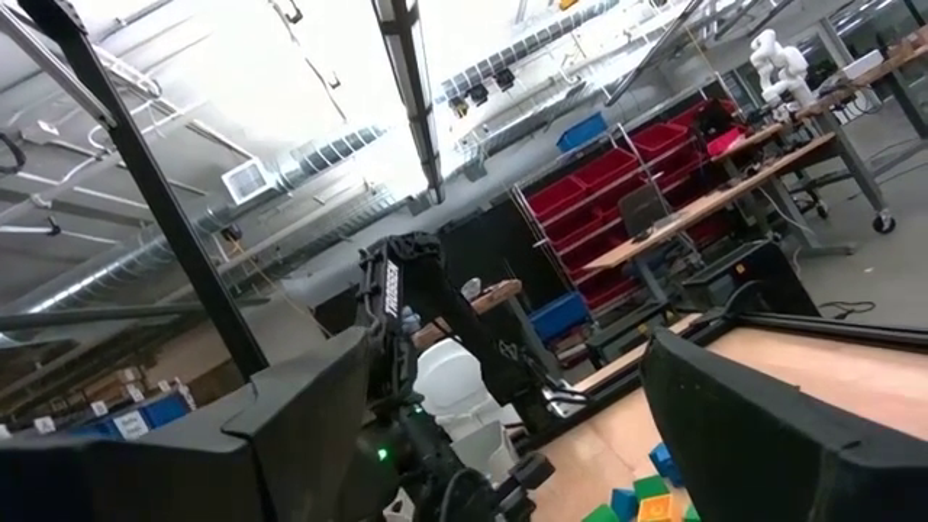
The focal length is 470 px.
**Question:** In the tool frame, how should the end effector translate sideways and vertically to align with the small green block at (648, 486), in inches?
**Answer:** Right by 6.8 inches / down by 12.6 inches.

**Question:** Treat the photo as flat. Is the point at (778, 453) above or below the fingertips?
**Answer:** Below.

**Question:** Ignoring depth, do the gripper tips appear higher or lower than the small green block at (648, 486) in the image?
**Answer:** Higher.

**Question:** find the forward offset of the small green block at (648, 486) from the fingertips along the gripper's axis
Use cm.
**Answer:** 26.4 centimeters.

